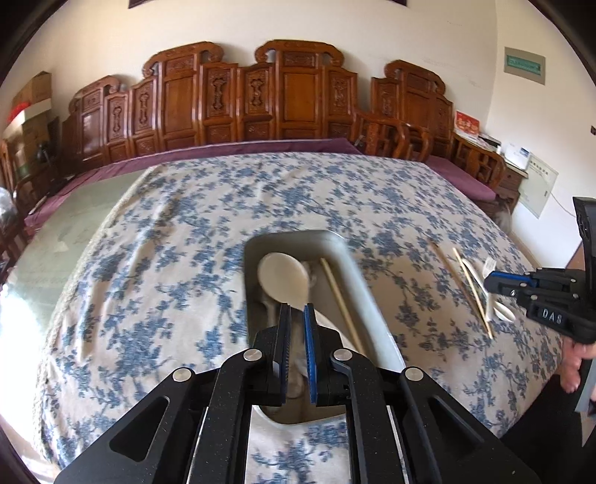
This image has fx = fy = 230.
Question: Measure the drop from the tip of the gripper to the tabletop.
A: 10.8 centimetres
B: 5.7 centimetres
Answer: A

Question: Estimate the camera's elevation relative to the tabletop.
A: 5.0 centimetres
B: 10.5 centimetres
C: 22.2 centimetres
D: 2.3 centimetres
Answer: C

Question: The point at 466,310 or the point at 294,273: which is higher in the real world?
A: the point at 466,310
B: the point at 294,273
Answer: B

